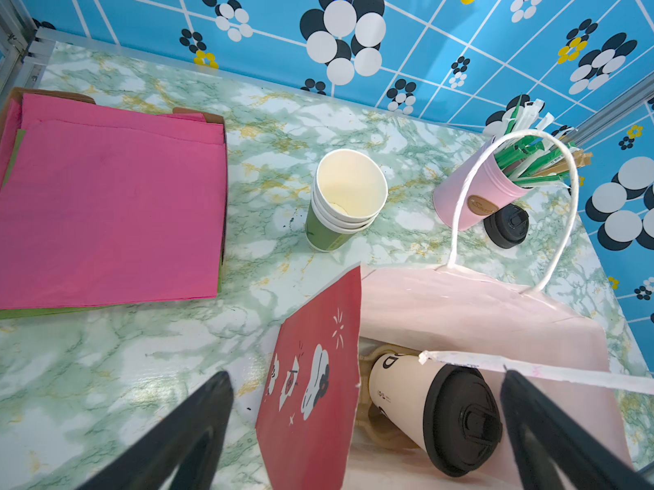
Estimate the camera's range to the paper cup located at (352, 189). Reply in plain English.
=> Depth: 363 millimetres.
Left or right of the claw is the paper cup located at (352, 189)? Reply in plain English.
=> My answer: left.
